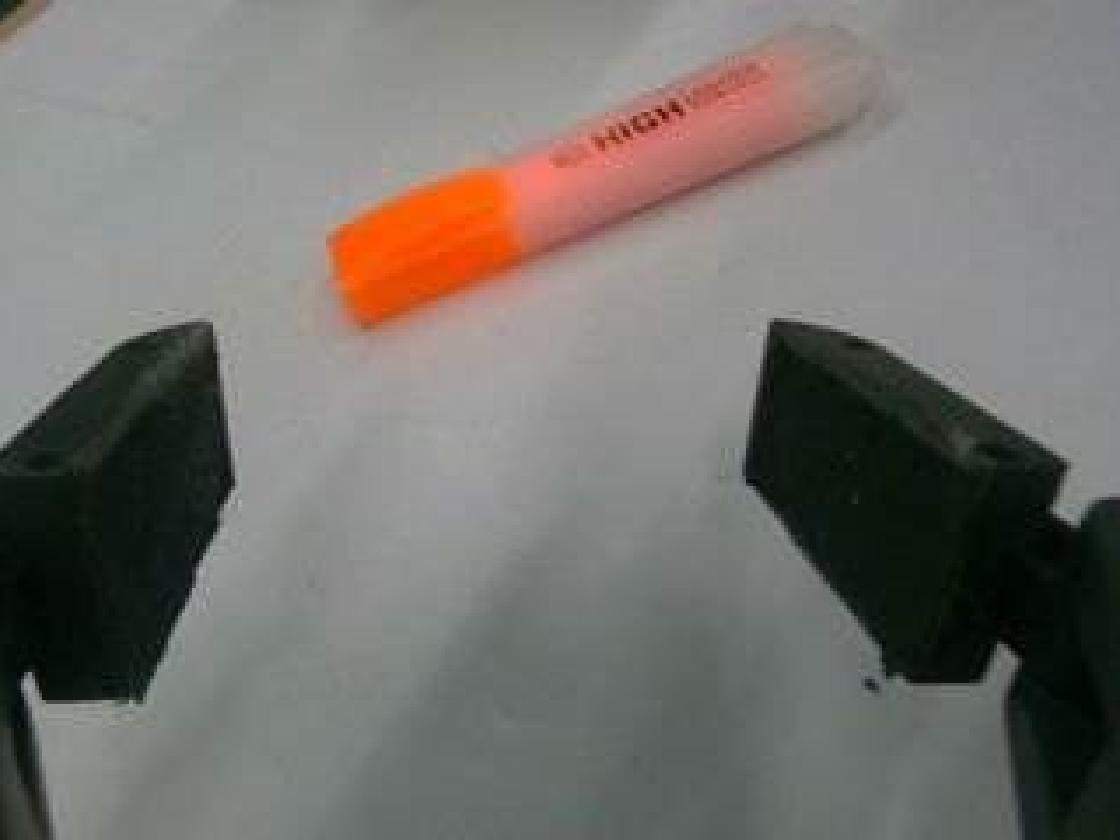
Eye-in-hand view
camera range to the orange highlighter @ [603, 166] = 15.9 cm.
